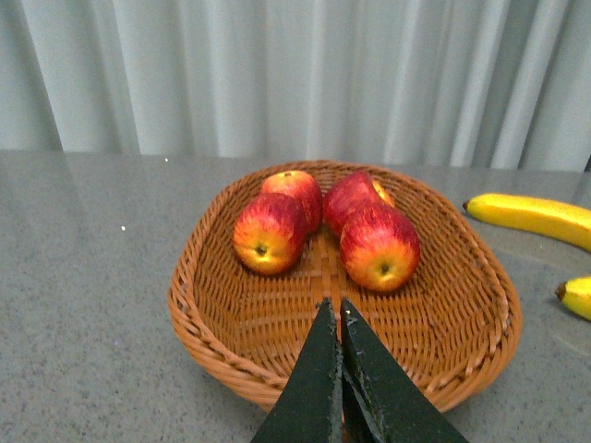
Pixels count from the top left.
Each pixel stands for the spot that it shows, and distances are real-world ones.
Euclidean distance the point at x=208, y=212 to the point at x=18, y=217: 12 inches.
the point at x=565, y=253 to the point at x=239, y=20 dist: 21 inches.
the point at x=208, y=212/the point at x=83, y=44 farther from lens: The point at x=83, y=44.
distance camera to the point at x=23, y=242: 16 inches.
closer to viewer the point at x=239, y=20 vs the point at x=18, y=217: The point at x=18, y=217.
